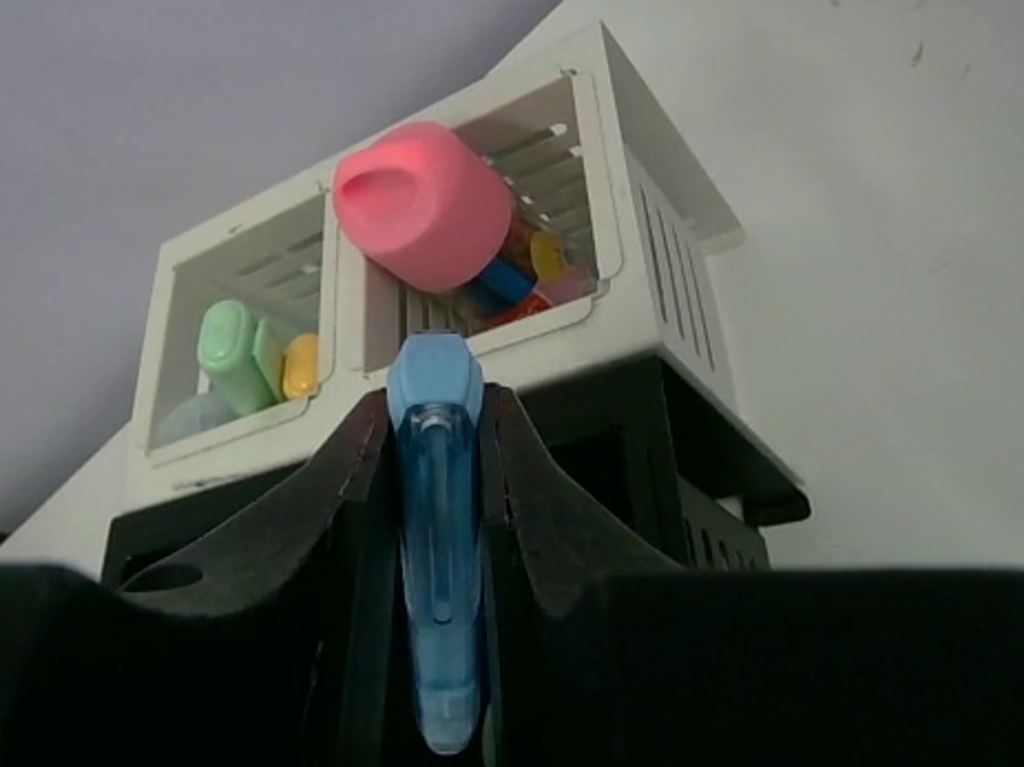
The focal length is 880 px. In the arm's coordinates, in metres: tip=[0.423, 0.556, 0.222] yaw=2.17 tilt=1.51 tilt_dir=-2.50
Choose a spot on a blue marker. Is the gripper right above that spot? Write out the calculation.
Blue marker: pixel (436, 566)
Where the gripper would land: (759, 641)
Offset right in the image ≈ 0.002 m
Offset up in the image ≈ -0.028 m (as if seen from straight overhead; perspective puts the point's pixel above the landing spot)
Image right, in the arm's axes = (cos(yaw), sin(yaw)) = (cos(2.17), sin(2.17)) = (-0.564, 0.826)
Image up, in the arm's axes = (-sin(yaw), cos(yaw)) = (-0.826, -0.564)
Move = offset right · image right + offset up · image up = 0.002 · (-0.564, 0.826) + (-0.028) · (-0.826, -0.564) = (0.022, 0.017) m
Target = tip + move = (0.423, 0.556) + (0.022, 0.017) = (0.445, 0.573) m
Length of the move = √(0.022² + 0.017²) = 0.028 m
Lined up (within 0.02 m)? 0.028 ≥ 0.02, so no
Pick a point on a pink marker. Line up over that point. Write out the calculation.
Pink marker: pixel (421, 208)
Where the gripper would land: (759, 641)
Offset right in the image ≈ -0.027 m
Offset up in the image ≈ 0.080 m
Image right, in the arm's axes = (cos(yaw), sin(yaw)) = (cos(2.17), sin(2.17)) = (-0.564, 0.826)
Image up, in the arm's axes = (-sin(yaw), cos(yaw)) = (-0.826, -0.564)
Move = offset right · image right + offset up · image up = -0.027 · (-0.564, 0.826) + 0.080 · (-0.826, -0.564) = (-0.051, -0.067) m
Target = tip + move = (0.423, 0.556) + (-0.051, -0.067) = (0.372, 0.489) m
Length of the move = √((-0.051)² + (-0.067)²) = 0.084 m
Lined up to begin with (within 0.02 m)? 0.084 ≥ 0.02, so no
